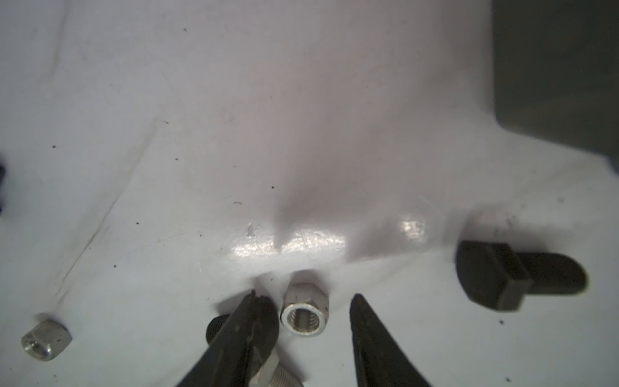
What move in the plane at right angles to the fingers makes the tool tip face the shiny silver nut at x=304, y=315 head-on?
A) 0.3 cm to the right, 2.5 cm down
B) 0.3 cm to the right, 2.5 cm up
A
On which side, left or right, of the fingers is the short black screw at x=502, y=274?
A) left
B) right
B
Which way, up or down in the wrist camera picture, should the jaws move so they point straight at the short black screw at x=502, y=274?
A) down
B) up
B
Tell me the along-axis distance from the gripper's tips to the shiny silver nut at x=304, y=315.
1.3 cm
